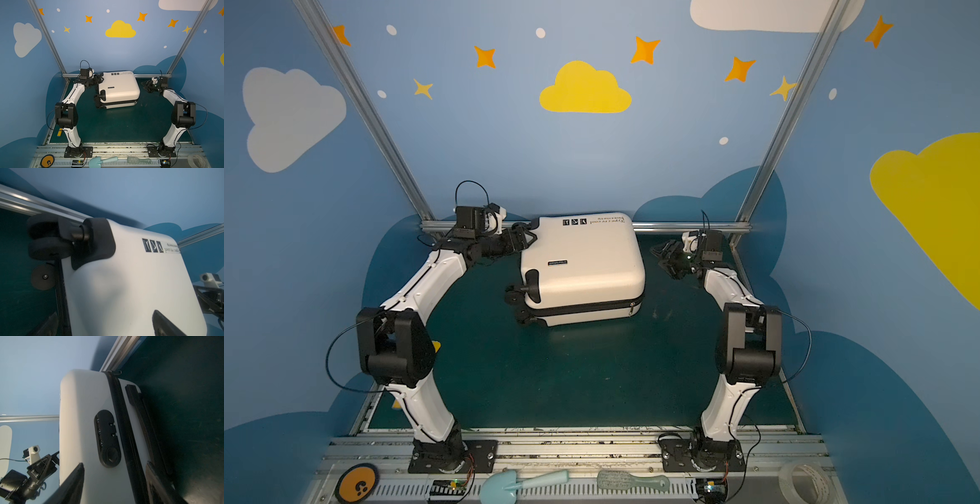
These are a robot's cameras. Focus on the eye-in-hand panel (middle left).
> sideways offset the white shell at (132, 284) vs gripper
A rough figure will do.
Roughly 4 centimeters to the right for the white shell at (132, 284).
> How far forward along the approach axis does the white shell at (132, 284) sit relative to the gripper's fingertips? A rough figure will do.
Approximately 5 centimeters.
